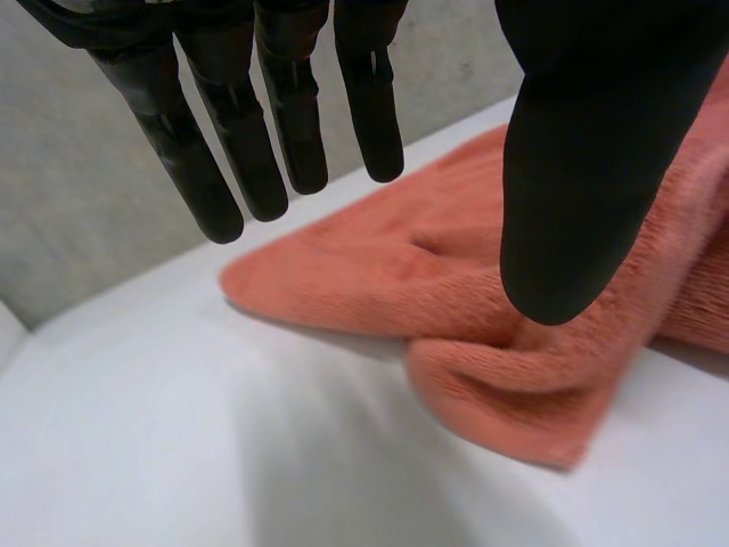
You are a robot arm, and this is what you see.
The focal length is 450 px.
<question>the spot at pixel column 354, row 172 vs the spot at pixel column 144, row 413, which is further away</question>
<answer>The spot at pixel column 354, row 172.</answer>
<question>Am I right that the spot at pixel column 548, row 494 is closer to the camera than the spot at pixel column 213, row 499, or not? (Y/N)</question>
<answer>Y.</answer>
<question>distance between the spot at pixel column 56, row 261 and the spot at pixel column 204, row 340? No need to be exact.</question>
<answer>386 millimetres.</answer>
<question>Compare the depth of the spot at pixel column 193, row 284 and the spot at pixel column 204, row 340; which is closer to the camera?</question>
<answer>The spot at pixel column 204, row 340.</answer>
